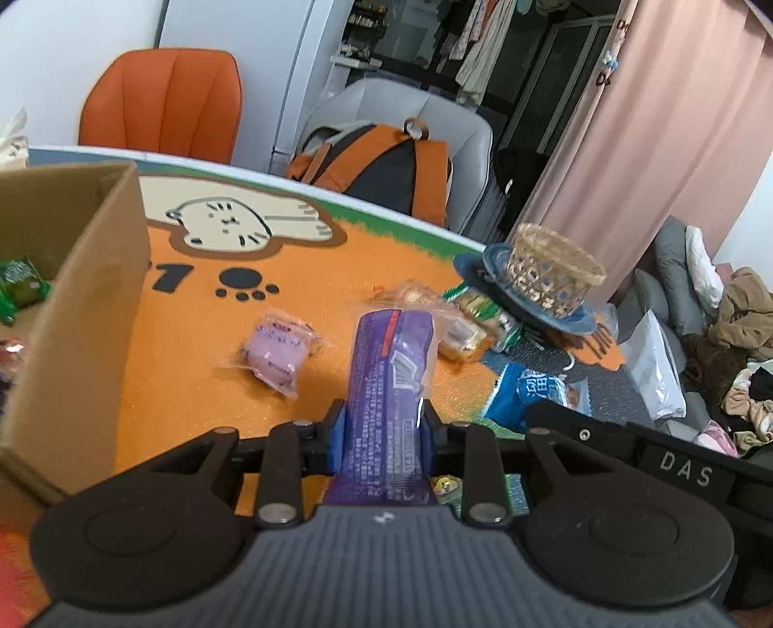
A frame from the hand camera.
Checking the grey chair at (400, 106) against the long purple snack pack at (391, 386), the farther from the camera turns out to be the grey chair.
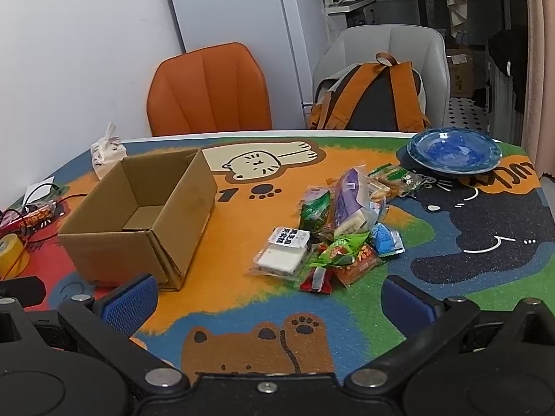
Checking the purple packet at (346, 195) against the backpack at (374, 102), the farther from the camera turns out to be the backpack.
